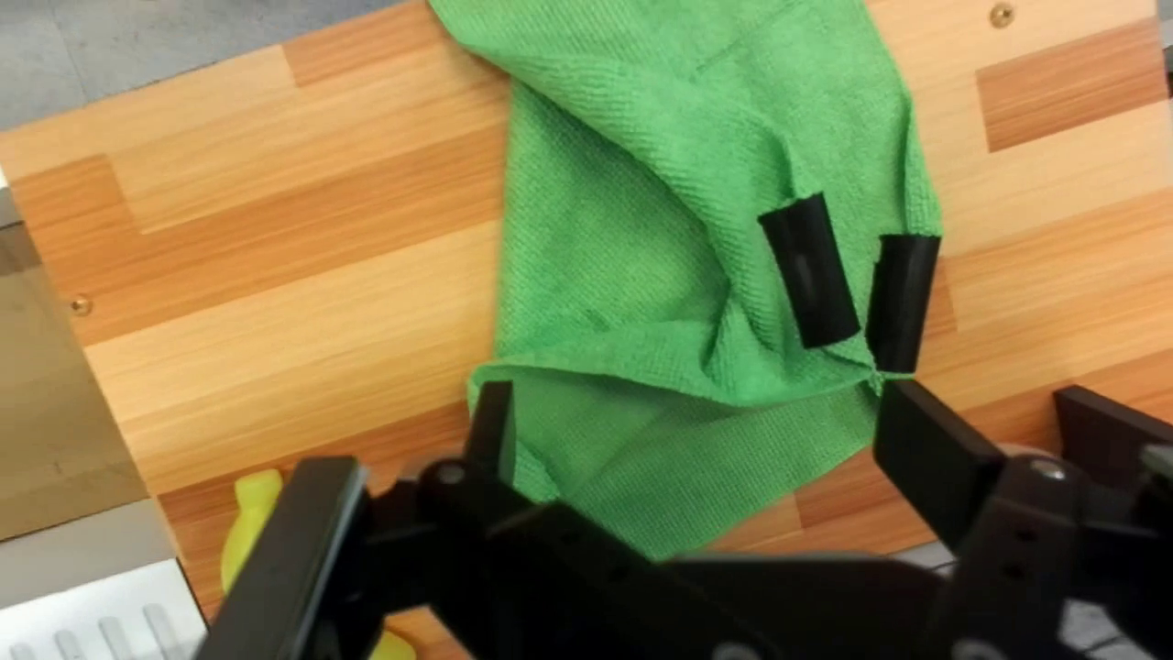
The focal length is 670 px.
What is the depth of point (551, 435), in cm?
25.3
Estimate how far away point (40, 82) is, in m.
0.775
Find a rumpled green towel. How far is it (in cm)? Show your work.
Position in the image: (632, 238)
Edges: (498, 284), (939, 241)
Size in pixels = sqrt((939 - 498)^2 + (284 - 241)^2) = 443 px
Real size: about 15.9 cm
Depth = focal length * real size / size in pixels = 670 * 15.9 / 443 = 24.0 cm
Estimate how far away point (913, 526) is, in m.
0.273
